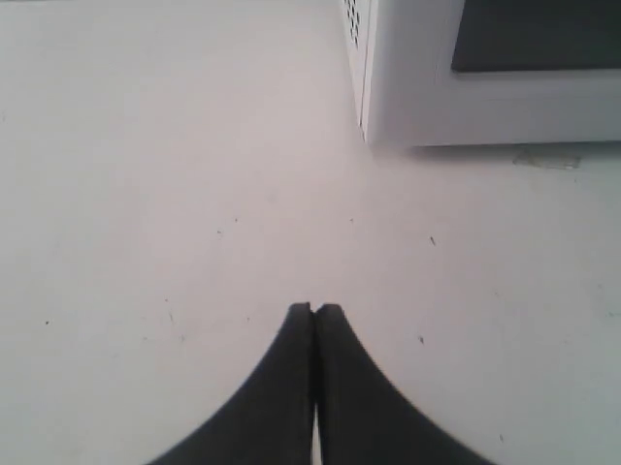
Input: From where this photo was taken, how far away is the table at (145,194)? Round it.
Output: 14 in
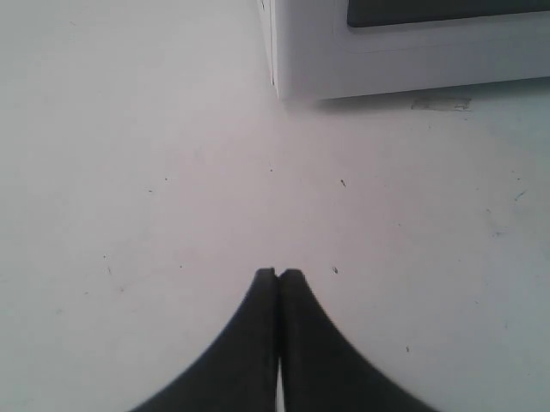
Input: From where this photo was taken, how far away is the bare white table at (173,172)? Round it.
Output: 13 in
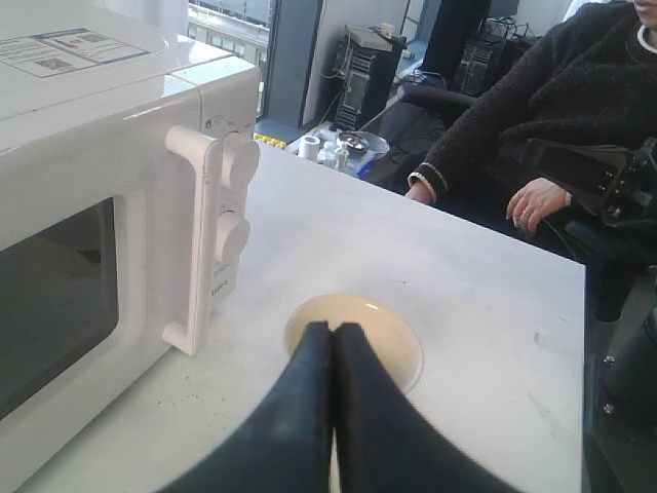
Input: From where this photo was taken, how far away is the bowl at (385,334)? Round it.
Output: 19 in
